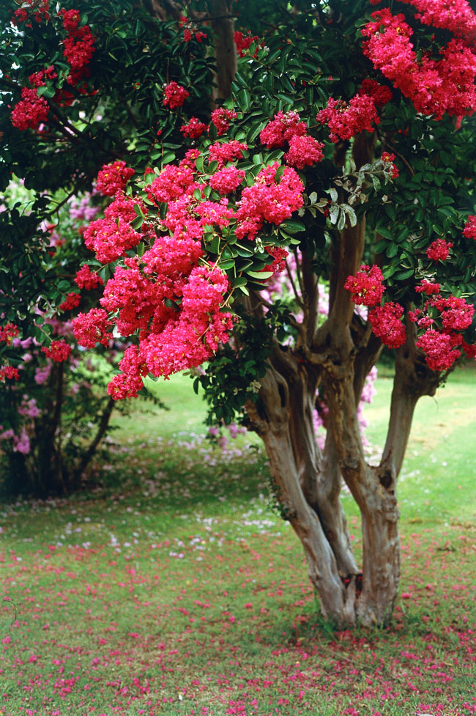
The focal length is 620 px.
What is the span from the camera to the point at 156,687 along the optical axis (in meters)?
3.60

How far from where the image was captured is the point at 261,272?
229 centimetres

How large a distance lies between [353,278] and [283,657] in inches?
101

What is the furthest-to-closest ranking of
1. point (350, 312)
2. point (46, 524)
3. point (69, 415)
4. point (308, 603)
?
1. point (69, 415)
2. point (46, 524)
3. point (308, 603)
4. point (350, 312)

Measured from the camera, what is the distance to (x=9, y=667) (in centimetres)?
384

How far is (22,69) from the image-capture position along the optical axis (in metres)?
3.02

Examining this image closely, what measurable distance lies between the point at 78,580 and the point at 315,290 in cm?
342

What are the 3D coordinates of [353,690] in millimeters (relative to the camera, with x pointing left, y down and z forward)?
(-639, 1842, 3422)

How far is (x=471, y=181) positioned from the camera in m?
4.11

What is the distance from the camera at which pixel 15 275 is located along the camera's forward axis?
326cm

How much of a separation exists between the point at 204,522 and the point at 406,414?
12.7 feet

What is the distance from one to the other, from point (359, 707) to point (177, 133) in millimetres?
3159

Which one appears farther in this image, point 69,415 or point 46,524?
point 69,415

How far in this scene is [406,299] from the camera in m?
2.86

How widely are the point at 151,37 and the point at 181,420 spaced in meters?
9.82

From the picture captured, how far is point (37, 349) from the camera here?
7.34m

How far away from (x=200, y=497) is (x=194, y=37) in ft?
20.4

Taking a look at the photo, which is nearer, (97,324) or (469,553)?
(97,324)

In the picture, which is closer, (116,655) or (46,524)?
(116,655)

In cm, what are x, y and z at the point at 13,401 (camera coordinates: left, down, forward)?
(241, 47, 664)

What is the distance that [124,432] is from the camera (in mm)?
11758

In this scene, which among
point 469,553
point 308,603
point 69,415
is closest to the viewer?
point 308,603

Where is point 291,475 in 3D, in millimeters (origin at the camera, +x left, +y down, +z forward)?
(-366, 797, 4199)
